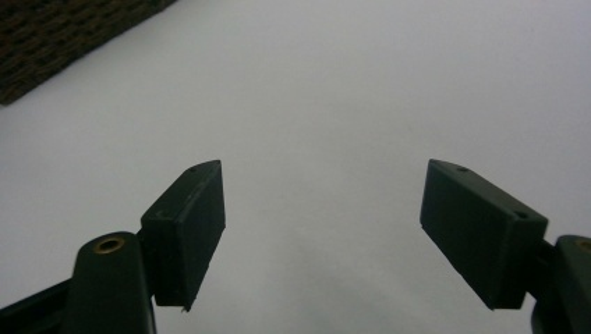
(1) Taking depth into account, what's the distance between pixel (349, 139) and the basket at (63, 35)?
Solution: 29.9 centimetres.
(2) Give me the range from the camera to the basket at (63, 35).
Solution: 29.5 centimetres.
(3) how far between pixel (198, 131) and pixel (565, 52)
Solution: 28.9 centimetres.
(4) Could you estimate how far pixel (349, 139) is from the camera?
Solution: 21.6 centimetres.
(5) What's the spatial distance between pixel (492, 35) and pixel (462, 202)?
Solution: 23.9 centimetres.
(6) Checking: how far is pixel (198, 131) from my camera right now?
Solution: 24.1 centimetres.
